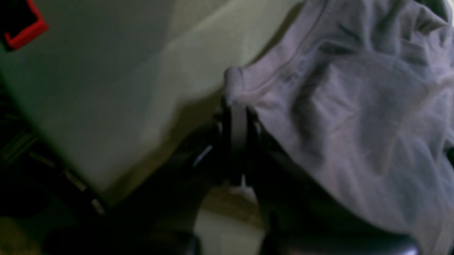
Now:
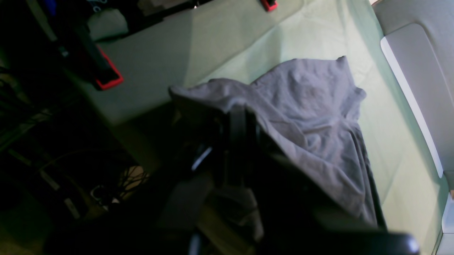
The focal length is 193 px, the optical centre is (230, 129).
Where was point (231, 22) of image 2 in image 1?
out of view
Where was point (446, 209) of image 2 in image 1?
out of view
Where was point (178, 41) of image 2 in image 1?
out of view
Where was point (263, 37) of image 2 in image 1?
out of view
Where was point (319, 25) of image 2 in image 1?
out of view
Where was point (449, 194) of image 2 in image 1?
out of view
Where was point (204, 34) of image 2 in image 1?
out of view
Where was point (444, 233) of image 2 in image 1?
out of view
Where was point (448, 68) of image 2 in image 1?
out of view
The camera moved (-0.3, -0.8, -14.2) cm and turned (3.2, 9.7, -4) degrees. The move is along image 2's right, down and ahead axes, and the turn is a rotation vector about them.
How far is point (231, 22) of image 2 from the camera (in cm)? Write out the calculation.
In image 1: out of view, so can't triangulate
Estimated depth ~ 35.3 cm
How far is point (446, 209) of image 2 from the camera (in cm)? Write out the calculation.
In image 1: out of view, so can't triangulate
Estimated depth ~ 61.0 cm
